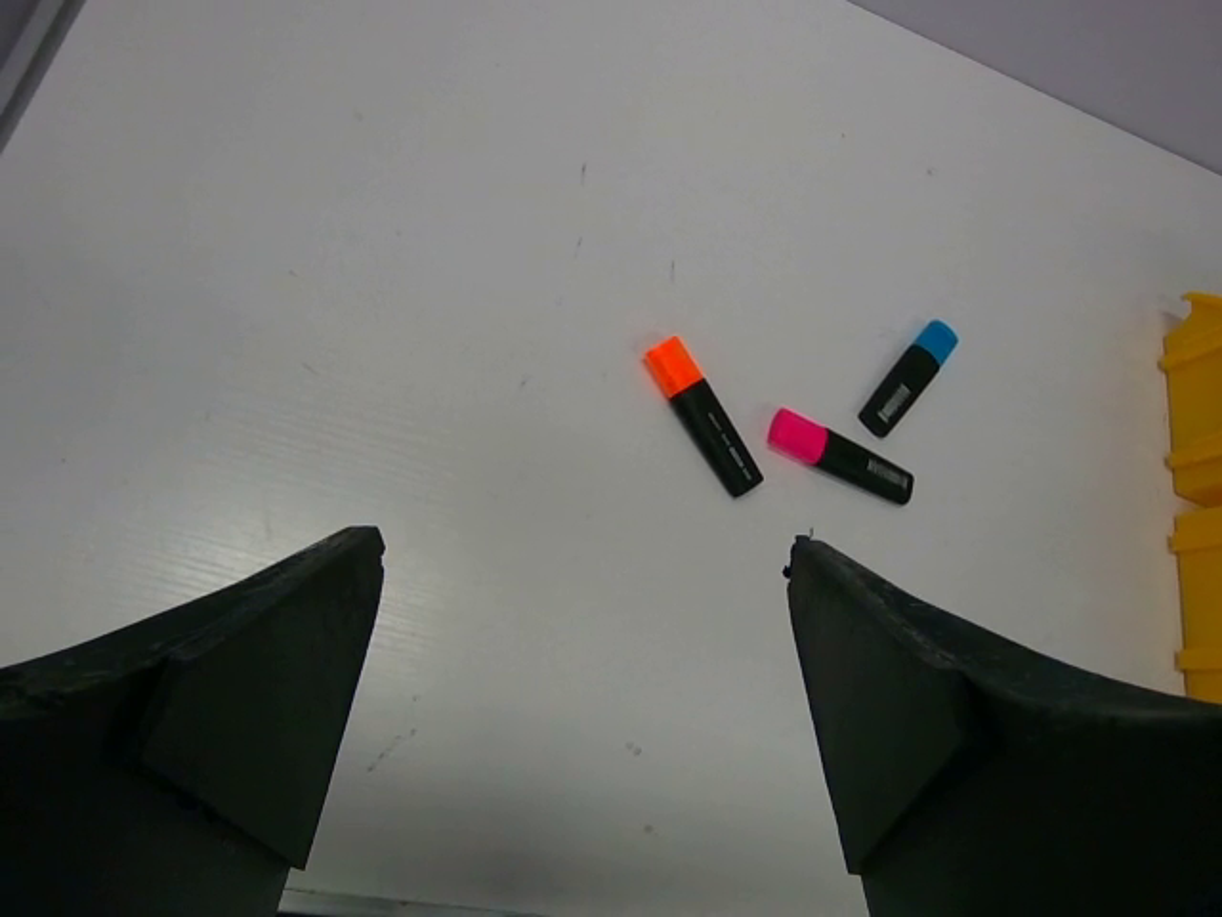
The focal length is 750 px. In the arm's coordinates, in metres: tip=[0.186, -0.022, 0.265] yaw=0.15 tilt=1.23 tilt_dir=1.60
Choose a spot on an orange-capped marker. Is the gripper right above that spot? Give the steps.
Orange-capped marker: pixel (680, 381)
Going straight down, the gripper lands at: (433, 648)
Error right in the image ~ 0.128 m
Error up in the image ~ 0.159 m
Image right, in the arm's axes = (cos(yaw), sin(yaw)) = (cos(0.15), sin(0.15)) = (0.989, 0.149)
Image up, in the arm's axes = (-sin(yaw), cos(yaw)) = (-0.149, 0.989)
Move = error right * image right + error up * image up = 0.128 * (0.989, 0.149) + 0.159 * (-0.149, 0.989) = (0.103, 0.176) m
Goal = tip + move = (0.186, -0.022) + (0.103, 0.176) = (0.289, 0.154) m
Length of the move = sqrt(0.103**2 + 0.176**2) = 0.204 m
Lined up (within 0.02 m)? 0.204 >= 0.02, so no
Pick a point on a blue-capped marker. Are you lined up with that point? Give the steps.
Blue-capped marker: pixel (909, 377)
Going straight down, the gripper lands at: (433, 648)
Error right in the image ~ 0.300 m
Error up in the image ~ 0.190 m
Image right, in the arm's axes = (cos(yaw), sin(yaw)) = (cos(0.15), sin(0.15)) = (0.989, 0.149)
Image up, in the arm's axes = (-sin(yaw), cos(yaw)) = (-0.149, 0.989)
Move = error right * image right + error up * image up = 0.300 * (0.989, 0.149) + 0.190 * (-0.149, 0.989) = (0.268, 0.233) m
Goal = tip + move = (0.186, -0.022) + (0.268, 0.233) = (0.454, 0.211) m
Length of the move = sqrt(0.268**2 + 0.233**2) = 0.355 m
Lined up (within 0.02 m)? 0.355 >= 0.02, so no
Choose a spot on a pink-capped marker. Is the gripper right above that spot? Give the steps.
Pink-capped marker: pixel (795, 438)
Going straight down, the gripper lands at: (433, 648)
Error right in the image ~ 0.206 m
Error up in the image ~ 0.134 m
Image right, in the arm's axes = (cos(yaw), sin(yaw)) = (cos(0.15), sin(0.15)) = (0.989, 0.149)
Image up, in the arm's axes = (-sin(yaw), cos(yaw)) = (-0.149, 0.989)
Move = error right * image right + error up * image up = 0.206 * (0.989, 0.149) + 0.134 * (-0.149, 0.989) = (0.184, 0.163) m
Goal = tip + move = (0.186, -0.022) + (0.184, 0.163) = (0.370, 0.141) m
Length of the move = sqrt(0.184**2 + 0.163**2) = 0.246 m
Lined up (within 0.02 m)? 0.246 >= 0.02, so no
